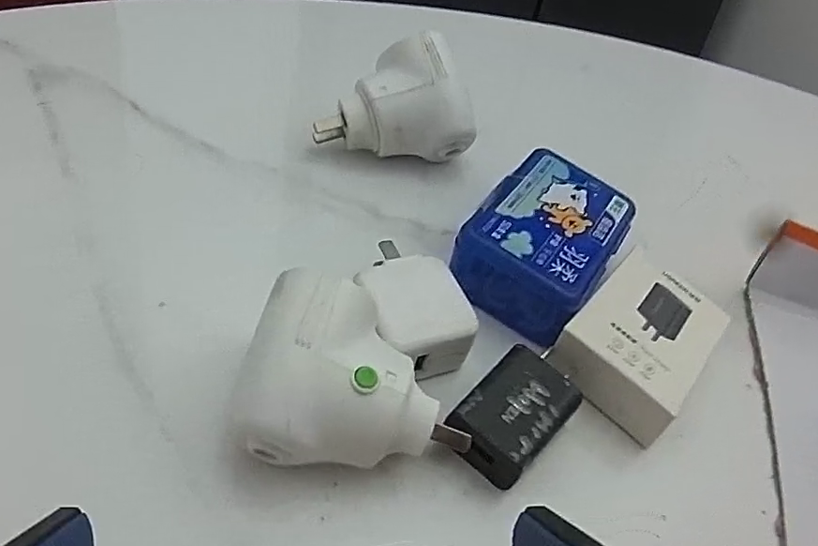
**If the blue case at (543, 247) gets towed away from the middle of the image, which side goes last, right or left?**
left

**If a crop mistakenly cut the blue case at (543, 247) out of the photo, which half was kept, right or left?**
left

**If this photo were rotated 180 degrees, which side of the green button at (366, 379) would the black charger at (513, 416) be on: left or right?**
left

